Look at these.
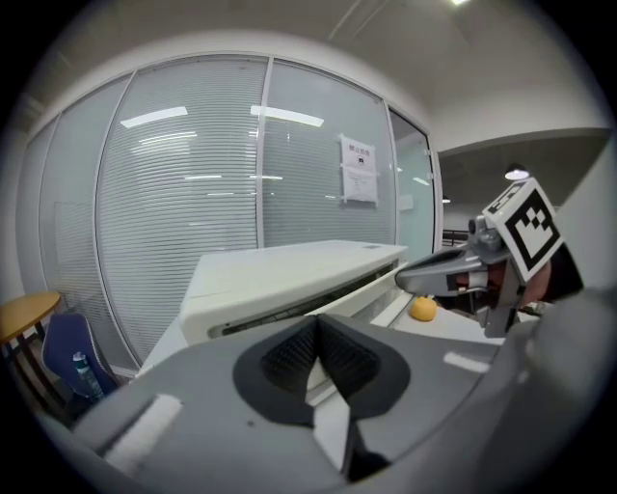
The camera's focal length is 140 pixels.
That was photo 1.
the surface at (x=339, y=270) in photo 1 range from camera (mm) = 158
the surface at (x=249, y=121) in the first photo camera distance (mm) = 633
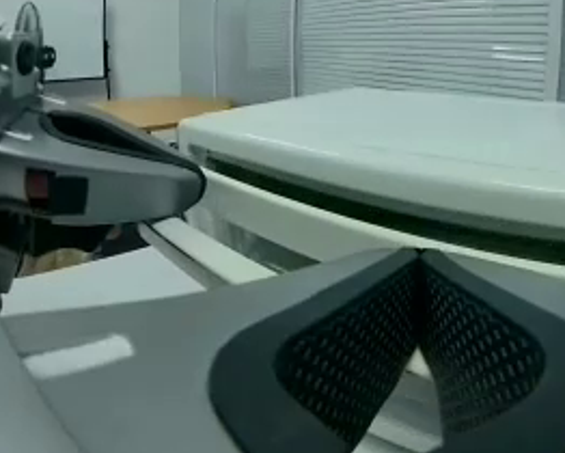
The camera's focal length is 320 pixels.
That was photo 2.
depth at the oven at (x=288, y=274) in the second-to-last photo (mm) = 151
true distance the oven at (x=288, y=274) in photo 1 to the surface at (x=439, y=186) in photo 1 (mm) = 2226
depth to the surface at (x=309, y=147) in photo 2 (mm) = 173
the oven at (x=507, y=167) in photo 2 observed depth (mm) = 120
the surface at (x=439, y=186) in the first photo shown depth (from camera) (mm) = 1400
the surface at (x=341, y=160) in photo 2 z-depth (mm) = 163
